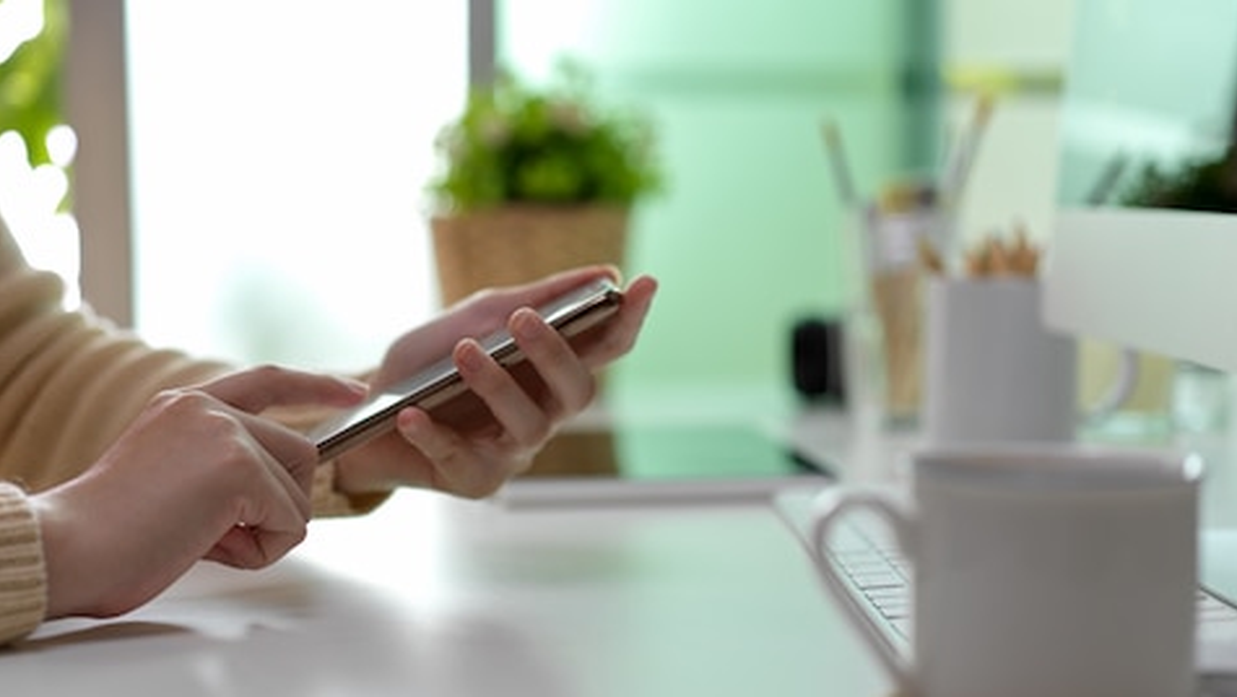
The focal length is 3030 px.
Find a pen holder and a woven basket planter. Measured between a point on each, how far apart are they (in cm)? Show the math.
Pen holder: pixel (890, 313), depth ≈ 195.3 cm
Woven basket planter: pixel (523, 245), depth ≈ 213.7 cm
Difference across the image ≈ 24.3 cm
Depth difference = 213.7 − 195.3 = 18.4 cm
Distance = √(difference across the image² + depth difference²) = √(24.3² + 18.4²) = 30.5 cm
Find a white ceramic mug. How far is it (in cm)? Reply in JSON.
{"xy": [1001, 368], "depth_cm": 169.5}
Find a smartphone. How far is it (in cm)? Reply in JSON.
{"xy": [448, 375], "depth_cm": 133.8}
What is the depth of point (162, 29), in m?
2.50
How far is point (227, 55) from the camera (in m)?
2.53
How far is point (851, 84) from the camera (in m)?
2.71
